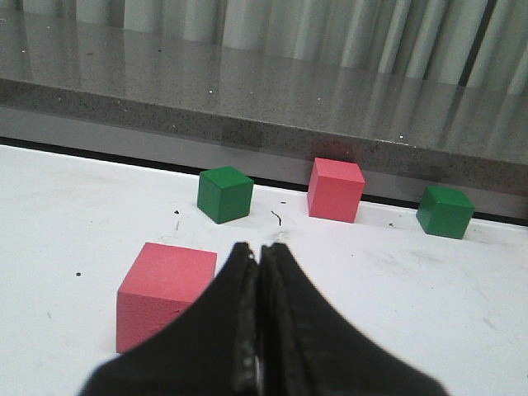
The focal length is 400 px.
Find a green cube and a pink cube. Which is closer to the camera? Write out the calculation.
Green cube: at (224, 187), depth ≈ 46.2 cm
Pink cube: at (336, 186), depth ≈ 50.8 cm
Depths: 46.2 < 50.8
Closer: green cube
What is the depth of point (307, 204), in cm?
56.0
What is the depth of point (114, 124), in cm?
57.0
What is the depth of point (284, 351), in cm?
7.4
